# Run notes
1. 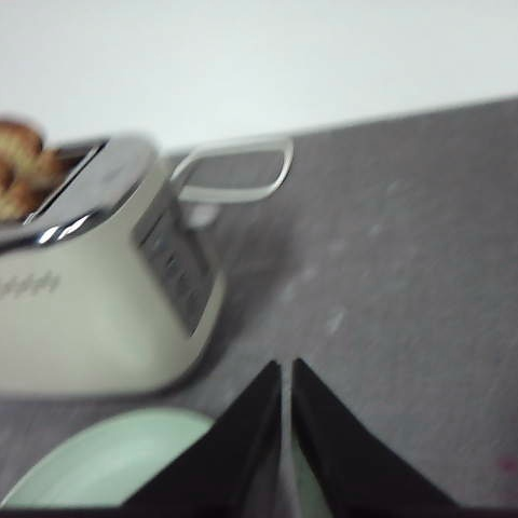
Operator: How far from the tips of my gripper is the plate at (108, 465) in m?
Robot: 0.300 metres
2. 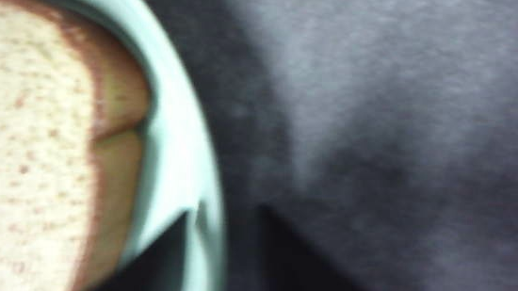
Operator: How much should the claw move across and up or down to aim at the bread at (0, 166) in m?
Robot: Left 0.077 metres, up 0.004 metres
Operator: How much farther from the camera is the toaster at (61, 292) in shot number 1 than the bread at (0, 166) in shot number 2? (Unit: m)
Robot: 0.177 metres
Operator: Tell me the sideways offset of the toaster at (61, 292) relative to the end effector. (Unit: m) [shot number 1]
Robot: Left 0.148 metres
